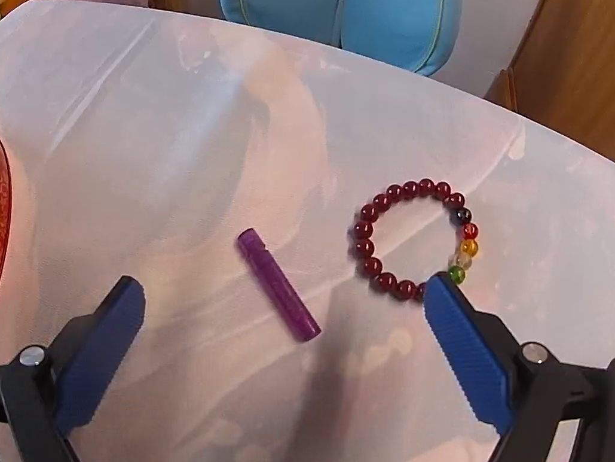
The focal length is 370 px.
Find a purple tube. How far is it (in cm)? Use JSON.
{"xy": [280, 286], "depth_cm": 16.0}
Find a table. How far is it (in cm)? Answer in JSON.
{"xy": [163, 112], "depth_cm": 22.6}
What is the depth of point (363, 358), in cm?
14.7
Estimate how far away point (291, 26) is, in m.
0.646
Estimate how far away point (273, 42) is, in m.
0.271
